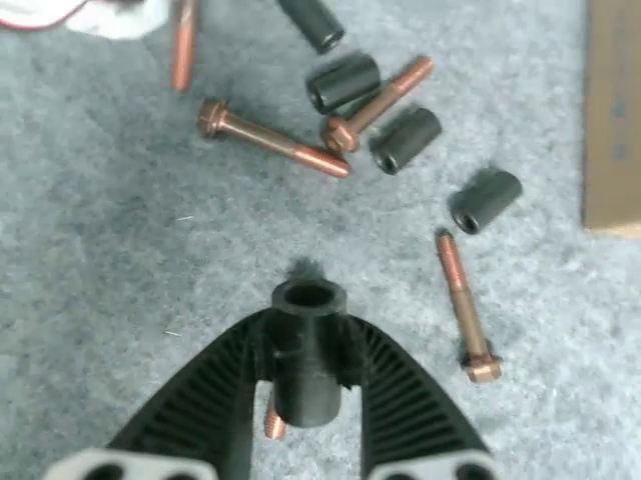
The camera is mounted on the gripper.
Q: Farther one, the surface at (519,250) or the short black cylindrical sleeve at pixel (305,386)?
[A] the surface at (519,250)
[B] the short black cylindrical sleeve at pixel (305,386)
A: A
Q: Which is the closer of the two, the surface at (343,454) or the surface at (415,100)?
[A] the surface at (343,454)
[B] the surface at (415,100)
A: A
Q: Measure the straight-line distance from the surface at (519,250) to the short black cylindrical sleeve at pixel (305,386).
[A] 38.1 centimeters
[B] 56.5 centimeters
[C] 17.3 centimeters
[D] 25.7 centimeters
A: C
Q: Estimate how far from the lens the surface at (336,275) is.
[A] 13.5 centimeters
[B] 22.2 centimeters
A: B
Q: Looking at this photo, what's the depth of the surface at (93,243)?
[A] 95.5 centimeters
[B] 9.3 centimeters
[C] 20.2 centimeters
[D] 43.9 centimeters
A: C
Q: How far is the surface at (303,465) from me, looking through this camera?
[A] 94.4 centimeters
[B] 20.7 centimeters
[C] 201.7 centimeters
[D] 44.2 centimeters
A: B
